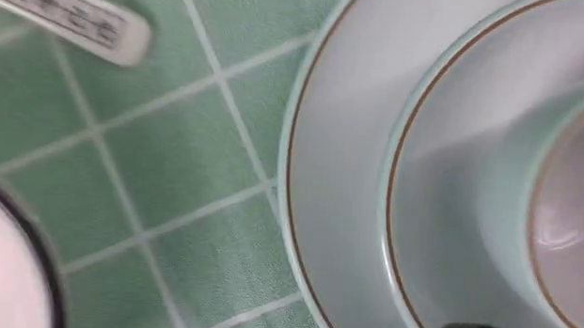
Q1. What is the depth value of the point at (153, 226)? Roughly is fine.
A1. approximately 29cm

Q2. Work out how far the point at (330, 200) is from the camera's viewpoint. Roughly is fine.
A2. approximately 28cm

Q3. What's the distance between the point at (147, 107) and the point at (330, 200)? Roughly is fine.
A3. approximately 7cm

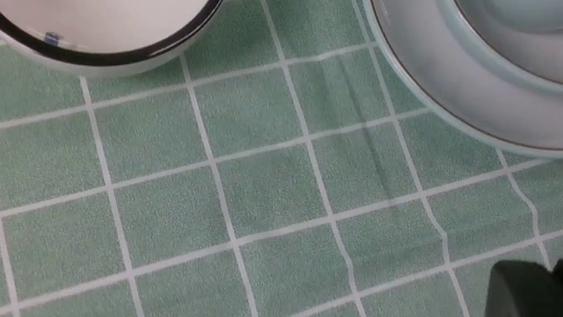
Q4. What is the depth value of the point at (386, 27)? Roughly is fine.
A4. approximately 34cm

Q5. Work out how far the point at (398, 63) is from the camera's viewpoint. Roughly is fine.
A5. approximately 34cm

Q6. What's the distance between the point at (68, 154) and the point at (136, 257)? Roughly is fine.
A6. approximately 6cm

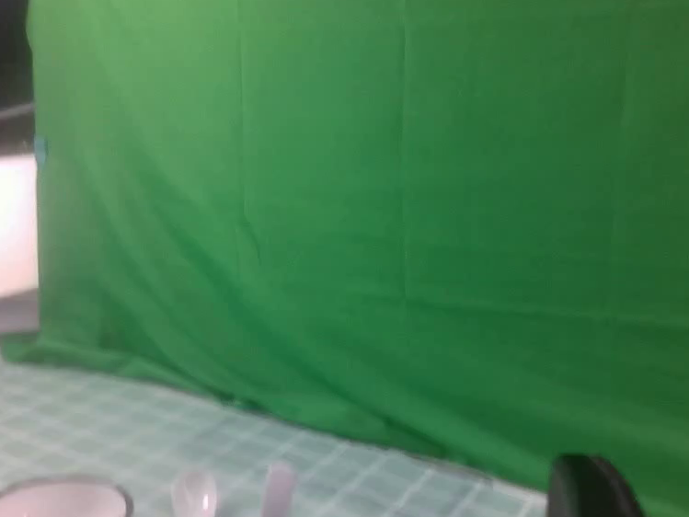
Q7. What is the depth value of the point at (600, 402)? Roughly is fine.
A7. approximately 73cm

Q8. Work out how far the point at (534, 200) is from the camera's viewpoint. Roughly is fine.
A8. approximately 73cm

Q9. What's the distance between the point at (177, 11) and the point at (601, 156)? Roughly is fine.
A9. approximately 46cm

